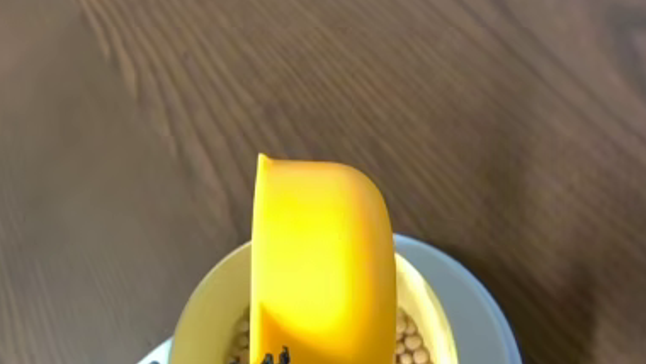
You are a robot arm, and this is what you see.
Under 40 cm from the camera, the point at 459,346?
Yes.

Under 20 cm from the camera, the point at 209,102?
No.

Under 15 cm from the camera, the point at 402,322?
No.

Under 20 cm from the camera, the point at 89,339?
No.

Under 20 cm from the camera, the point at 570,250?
No.

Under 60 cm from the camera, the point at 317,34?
Yes.

